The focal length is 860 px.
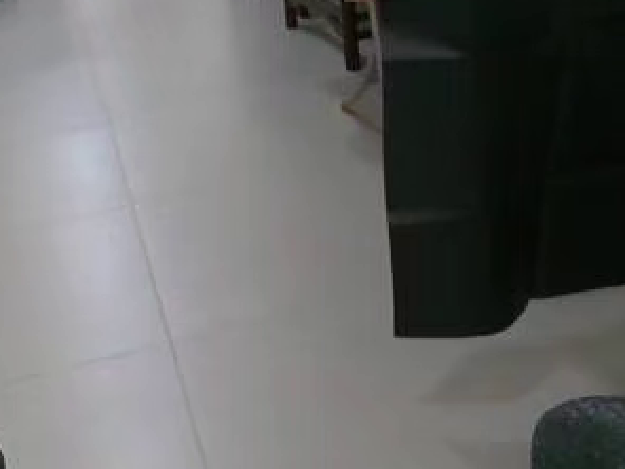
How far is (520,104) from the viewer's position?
921 millimetres

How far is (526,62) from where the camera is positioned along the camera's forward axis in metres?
0.902

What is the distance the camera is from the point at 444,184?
947mm

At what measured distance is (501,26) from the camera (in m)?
0.876

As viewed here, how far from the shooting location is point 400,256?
1.010 meters

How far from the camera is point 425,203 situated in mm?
967

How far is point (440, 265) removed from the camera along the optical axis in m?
1.004

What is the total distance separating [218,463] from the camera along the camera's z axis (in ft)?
3.662

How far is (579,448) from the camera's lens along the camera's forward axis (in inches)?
3.73
